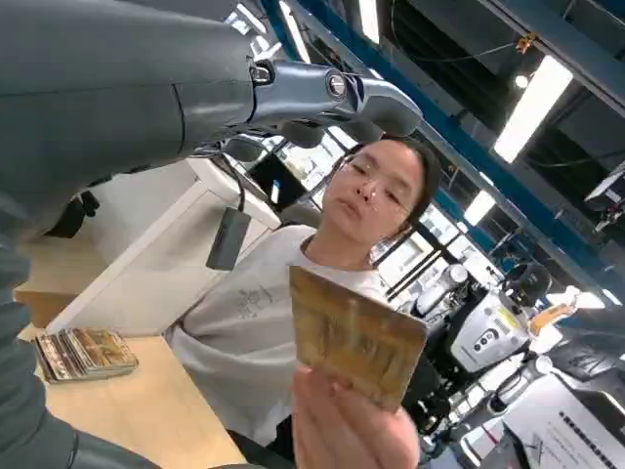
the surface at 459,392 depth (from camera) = 1.77m.
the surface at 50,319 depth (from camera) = 0.45m.
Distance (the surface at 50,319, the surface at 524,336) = 1.68m.
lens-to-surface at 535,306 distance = 1.74m.
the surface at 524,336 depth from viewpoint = 1.65m.
